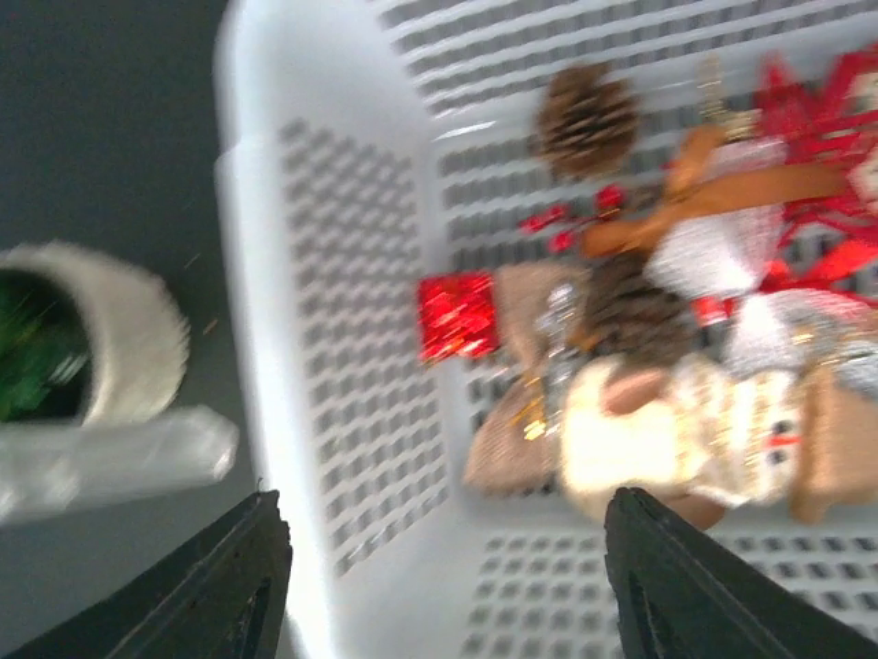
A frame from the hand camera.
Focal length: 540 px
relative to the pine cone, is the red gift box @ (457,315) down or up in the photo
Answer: down
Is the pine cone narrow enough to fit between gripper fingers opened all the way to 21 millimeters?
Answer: no
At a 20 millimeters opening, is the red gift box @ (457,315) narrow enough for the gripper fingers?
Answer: no
